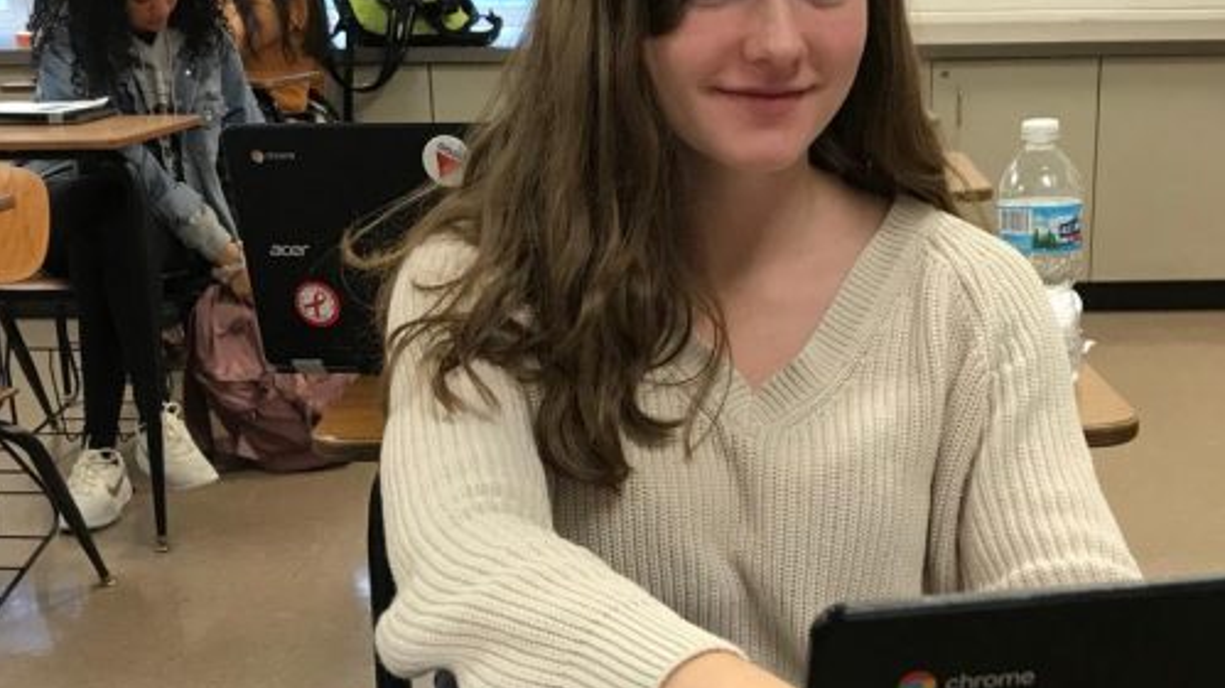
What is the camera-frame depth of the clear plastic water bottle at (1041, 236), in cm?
236.9
